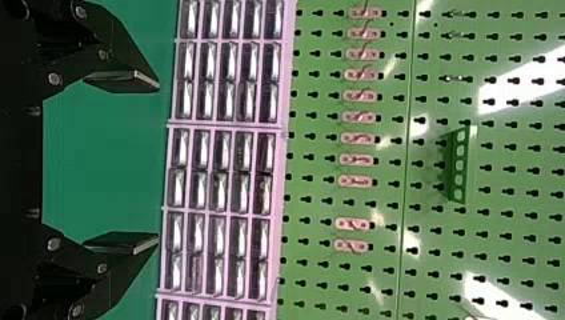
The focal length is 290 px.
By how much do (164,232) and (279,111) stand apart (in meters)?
0.32

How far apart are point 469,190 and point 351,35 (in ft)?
1.41

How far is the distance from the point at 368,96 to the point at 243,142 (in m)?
0.32

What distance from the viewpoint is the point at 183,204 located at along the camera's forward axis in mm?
552

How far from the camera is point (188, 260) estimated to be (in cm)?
54.9

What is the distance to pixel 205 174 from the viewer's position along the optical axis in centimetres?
54.8

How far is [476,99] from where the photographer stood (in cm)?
64.4

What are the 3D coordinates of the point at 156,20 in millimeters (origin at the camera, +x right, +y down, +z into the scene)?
(-223, -249, 500)

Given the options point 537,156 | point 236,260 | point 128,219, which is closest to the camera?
point 128,219

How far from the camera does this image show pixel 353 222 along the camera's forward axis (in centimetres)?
66.3

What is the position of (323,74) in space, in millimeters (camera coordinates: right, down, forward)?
(93, -211, 683)

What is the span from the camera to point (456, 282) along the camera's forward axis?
635mm

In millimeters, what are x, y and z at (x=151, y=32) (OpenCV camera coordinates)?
(-227, -223, 488)

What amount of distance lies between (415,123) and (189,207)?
1.715ft

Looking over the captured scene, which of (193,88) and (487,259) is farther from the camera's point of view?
(487,259)

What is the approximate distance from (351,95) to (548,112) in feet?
1.41

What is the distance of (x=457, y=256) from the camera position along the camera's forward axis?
0.65 meters

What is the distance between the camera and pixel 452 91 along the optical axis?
65.0cm

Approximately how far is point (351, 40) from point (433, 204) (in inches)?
16.71

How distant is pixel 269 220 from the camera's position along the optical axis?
538 mm

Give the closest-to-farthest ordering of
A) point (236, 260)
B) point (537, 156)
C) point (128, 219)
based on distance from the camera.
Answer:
1. point (128, 219)
2. point (236, 260)
3. point (537, 156)

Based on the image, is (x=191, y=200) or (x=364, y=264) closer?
(x=191, y=200)
